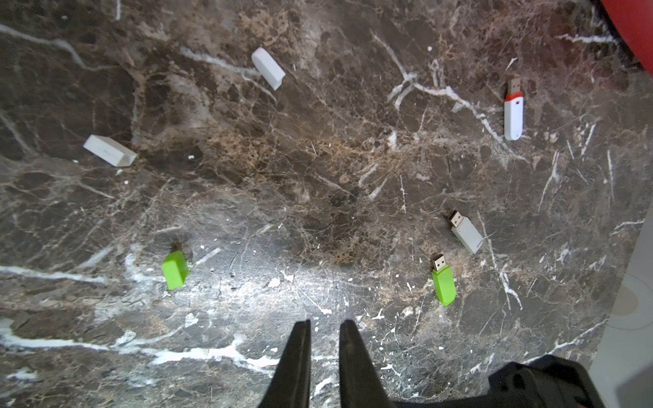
1. Scanning the photo from the right edge inward, does the green usb drive at pixel (x=443, y=275) show up earlier than the green plastic cap at pixel (x=175, y=268)?
yes
2. If a wipe transition reveals the image starting from the right edge, is the gripper revealed before or after the green plastic cap at pixel (x=175, y=268)?
before
3. A robot reported the green usb drive at pixel (x=443, y=275) as the less distant object compared with the green plastic cap at pixel (x=175, y=268). Was that report accurate?
no
4. If one arm comes in from the left edge of the photo and another from the right, which arm is farther from the green usb drive at pixel (x=443, y=275), left or right?
left
5. Does the grey usb drive at pixel (x=463, y=228) miss out on being the more distant of it and the green plastic cap at pixel (x=175, y=268) from the lens?
no
